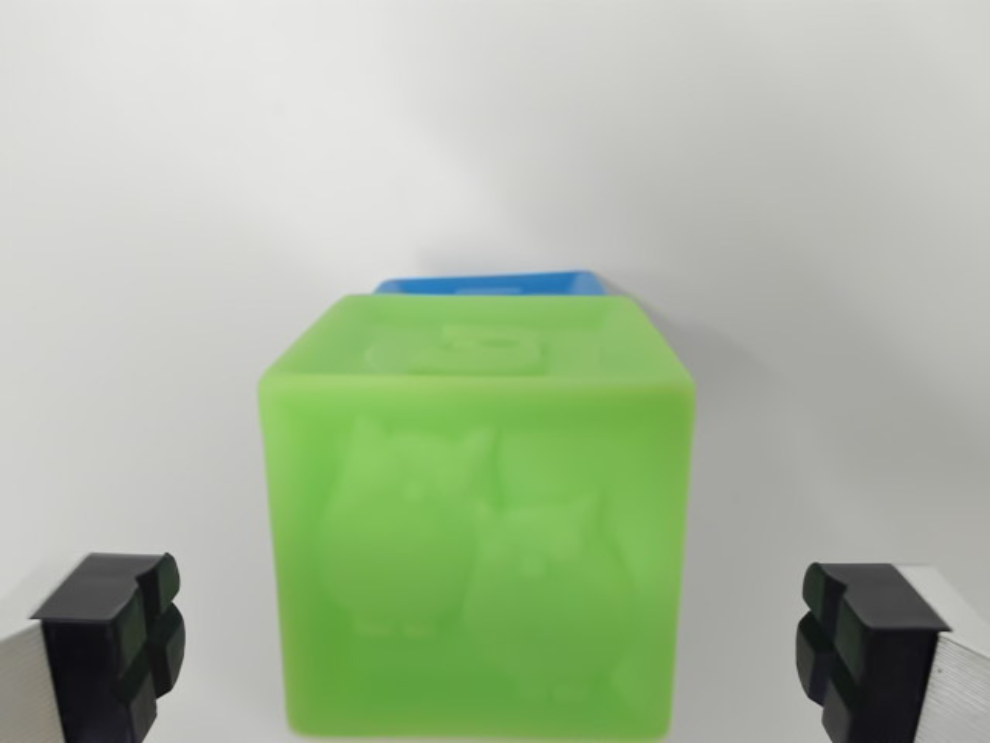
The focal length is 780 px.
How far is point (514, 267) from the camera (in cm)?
19.7
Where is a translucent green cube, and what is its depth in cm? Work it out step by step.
Location: (480, 455)
Endpoints: (271, 514), (684, 518)
Apparent size = √((684 − 271)² + (518 − 514)²) = 413 px
Real size ≈ 5.4 cm
Depth = focal length × real size / apparent size = 780 × 5.4 / 413 = 10.2 cm
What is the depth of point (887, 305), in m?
0.20
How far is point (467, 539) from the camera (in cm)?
10.3
